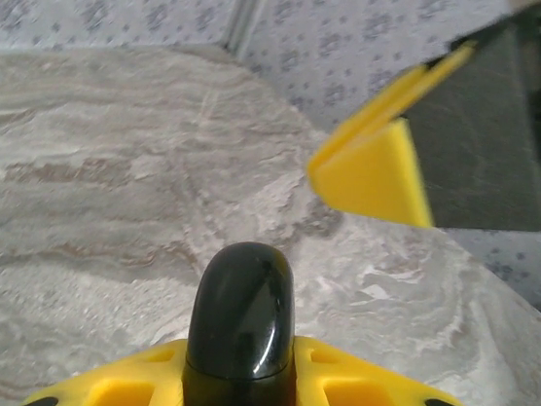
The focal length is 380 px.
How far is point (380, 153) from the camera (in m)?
0.104
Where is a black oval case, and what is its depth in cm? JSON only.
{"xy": [240, 309], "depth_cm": 6.7}
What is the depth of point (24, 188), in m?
0.343
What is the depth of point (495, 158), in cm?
10.0
